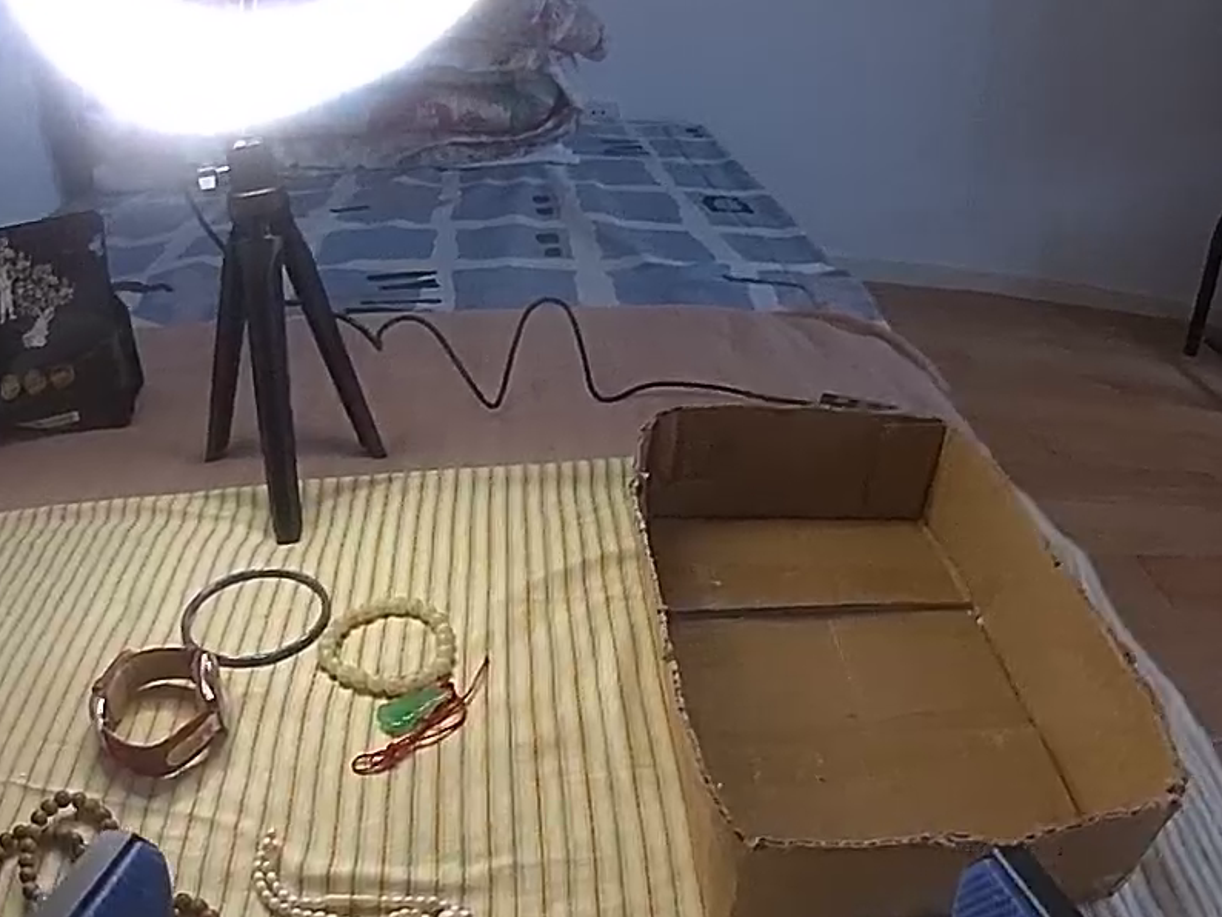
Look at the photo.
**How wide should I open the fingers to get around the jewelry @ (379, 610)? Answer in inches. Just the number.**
2.3

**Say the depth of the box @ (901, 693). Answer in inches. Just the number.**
14.9

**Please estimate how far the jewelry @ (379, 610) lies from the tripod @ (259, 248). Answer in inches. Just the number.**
7.5

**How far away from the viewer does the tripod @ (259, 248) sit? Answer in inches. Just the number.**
17.3

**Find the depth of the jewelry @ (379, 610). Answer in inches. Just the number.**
16.6

